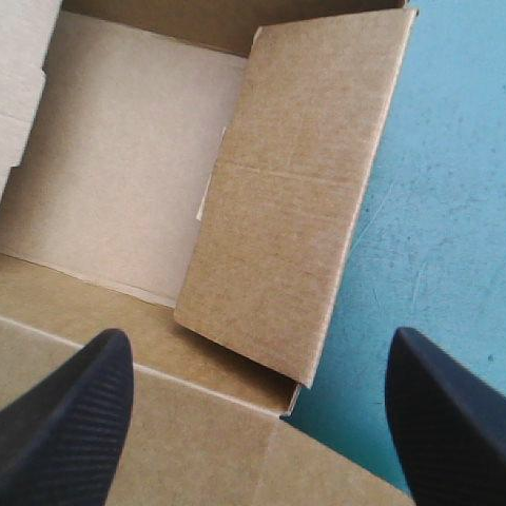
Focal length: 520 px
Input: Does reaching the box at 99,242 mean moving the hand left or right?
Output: left
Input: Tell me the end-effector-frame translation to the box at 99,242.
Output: left 106 mm / down 63 mm / forward 229 mm
